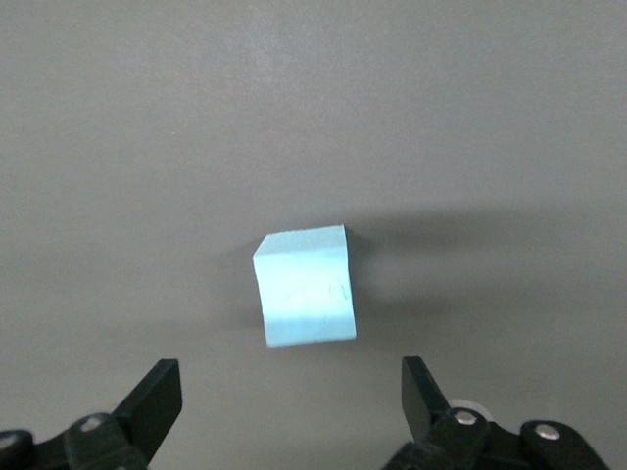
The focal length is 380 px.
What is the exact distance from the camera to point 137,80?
26.5 cm

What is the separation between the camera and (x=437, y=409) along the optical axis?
0.376 feet

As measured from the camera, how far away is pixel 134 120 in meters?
0.27

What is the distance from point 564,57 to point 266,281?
0.24 metres

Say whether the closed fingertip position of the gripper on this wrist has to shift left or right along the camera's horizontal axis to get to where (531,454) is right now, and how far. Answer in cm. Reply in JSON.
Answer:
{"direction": "right", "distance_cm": 6.3}

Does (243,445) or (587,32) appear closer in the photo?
(587,32)

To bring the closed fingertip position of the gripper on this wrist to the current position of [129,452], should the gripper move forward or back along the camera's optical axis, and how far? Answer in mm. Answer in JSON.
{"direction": "back", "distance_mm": 76}

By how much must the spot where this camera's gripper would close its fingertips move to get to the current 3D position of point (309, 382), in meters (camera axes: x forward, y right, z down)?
(0.147, 0.004, 0.055)

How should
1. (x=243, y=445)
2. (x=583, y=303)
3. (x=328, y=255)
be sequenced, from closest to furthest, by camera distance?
(x=328, y=255), (x=583, y=303), (x=243, y=445)

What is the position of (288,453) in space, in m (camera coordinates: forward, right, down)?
(0.328, -0.024, 0.187)

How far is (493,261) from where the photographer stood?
11.09 inches

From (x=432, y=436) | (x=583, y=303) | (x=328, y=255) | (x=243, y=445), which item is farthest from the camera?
(x=243, y=445)

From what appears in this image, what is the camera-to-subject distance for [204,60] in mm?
260

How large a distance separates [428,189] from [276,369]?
0.19m

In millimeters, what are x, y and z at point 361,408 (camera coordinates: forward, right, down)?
(314, 38, 141)

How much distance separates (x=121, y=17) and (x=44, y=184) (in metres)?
0.14

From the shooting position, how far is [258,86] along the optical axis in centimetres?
26.2

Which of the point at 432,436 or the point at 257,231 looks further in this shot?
the point at 257,231

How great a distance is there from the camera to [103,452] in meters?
0.09

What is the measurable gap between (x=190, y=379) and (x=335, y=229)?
6.98 inches

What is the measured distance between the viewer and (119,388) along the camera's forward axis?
321 mm

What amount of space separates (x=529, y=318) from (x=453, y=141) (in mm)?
149

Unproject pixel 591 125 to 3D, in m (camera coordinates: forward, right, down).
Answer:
(0.257, 0.188, -0.078)

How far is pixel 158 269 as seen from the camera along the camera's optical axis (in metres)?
0.29

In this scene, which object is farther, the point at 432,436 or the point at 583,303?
the point at 583,303

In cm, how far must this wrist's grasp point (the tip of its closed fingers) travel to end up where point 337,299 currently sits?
7.2

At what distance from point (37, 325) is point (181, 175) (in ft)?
0.59
